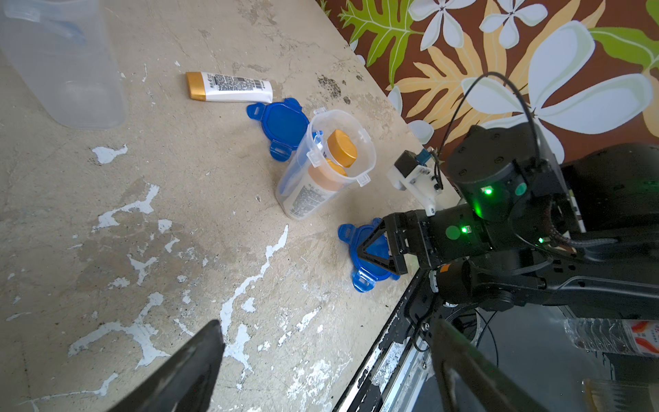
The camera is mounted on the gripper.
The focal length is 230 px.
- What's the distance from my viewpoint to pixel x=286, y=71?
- Approximately 44.4 cm.
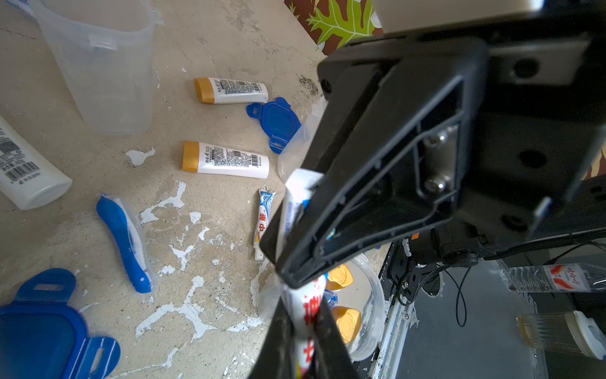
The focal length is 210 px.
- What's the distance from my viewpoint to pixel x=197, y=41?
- Approximately 38.3 cm.
